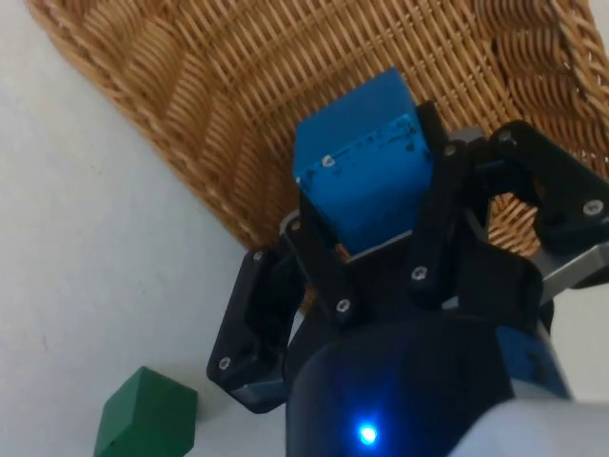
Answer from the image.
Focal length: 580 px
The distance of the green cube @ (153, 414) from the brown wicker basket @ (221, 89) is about 22.9 centimeters.
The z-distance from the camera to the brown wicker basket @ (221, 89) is 29.8 centimeters.
